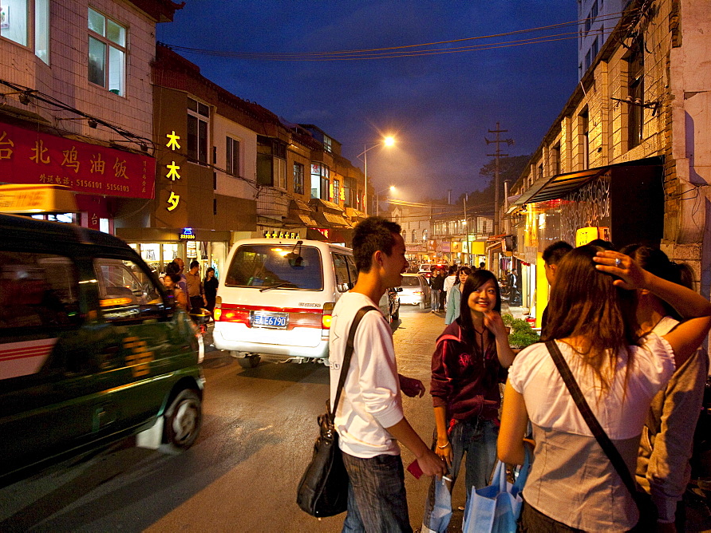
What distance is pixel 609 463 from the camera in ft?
5.63

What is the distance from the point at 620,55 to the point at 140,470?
10.9 m

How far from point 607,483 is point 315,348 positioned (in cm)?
539

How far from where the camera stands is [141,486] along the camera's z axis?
13.0 ft

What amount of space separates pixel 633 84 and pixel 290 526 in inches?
398

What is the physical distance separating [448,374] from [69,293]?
2.86 metres

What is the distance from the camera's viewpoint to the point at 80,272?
3.69 m

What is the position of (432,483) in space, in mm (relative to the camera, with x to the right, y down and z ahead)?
(423, 1204, 2630)

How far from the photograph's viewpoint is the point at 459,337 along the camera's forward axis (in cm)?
312

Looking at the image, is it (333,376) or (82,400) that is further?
(82,400)

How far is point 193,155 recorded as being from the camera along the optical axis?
15.3m

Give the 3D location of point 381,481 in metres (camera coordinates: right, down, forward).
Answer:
(0.12, 1.00, 2.21)

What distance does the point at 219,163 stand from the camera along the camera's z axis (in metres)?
17.0

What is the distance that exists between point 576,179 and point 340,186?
2302 cm

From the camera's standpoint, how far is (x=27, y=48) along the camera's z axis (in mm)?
9164

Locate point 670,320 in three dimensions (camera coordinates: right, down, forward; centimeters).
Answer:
(151, 26, 230)

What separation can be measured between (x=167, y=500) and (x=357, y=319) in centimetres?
274

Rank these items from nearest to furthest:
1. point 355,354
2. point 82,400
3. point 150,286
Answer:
point 355,354 < point 82,400 < point 150,286

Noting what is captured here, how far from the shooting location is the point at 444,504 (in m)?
2.46

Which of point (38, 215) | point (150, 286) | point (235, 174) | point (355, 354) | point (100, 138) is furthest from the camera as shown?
point (235, 174)

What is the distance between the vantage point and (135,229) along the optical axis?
520 inches

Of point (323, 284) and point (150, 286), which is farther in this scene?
point (323, 284)
